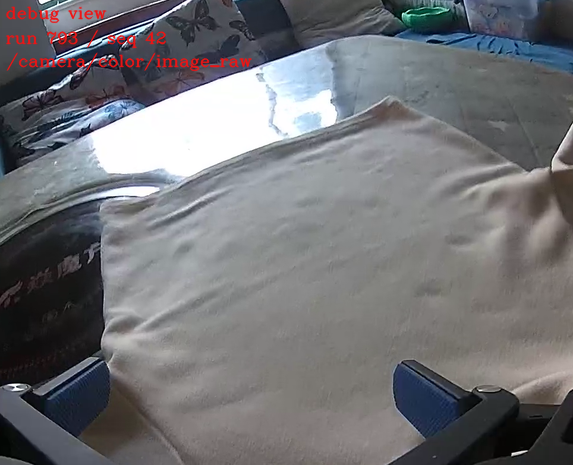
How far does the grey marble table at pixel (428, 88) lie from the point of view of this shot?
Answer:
44.9 cm.
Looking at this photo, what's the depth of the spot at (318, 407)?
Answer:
16.2 cm.
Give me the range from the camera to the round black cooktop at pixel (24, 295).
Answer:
28.0 cm.
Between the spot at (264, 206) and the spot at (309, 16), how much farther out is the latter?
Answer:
179.6 cm.
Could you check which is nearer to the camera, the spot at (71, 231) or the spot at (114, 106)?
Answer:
The spot at (71, 231).
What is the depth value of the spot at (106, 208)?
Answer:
33.6 cm.
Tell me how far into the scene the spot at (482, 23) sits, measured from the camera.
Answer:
180.6 cm.
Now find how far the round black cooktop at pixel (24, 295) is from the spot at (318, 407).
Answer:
23.6 cm.
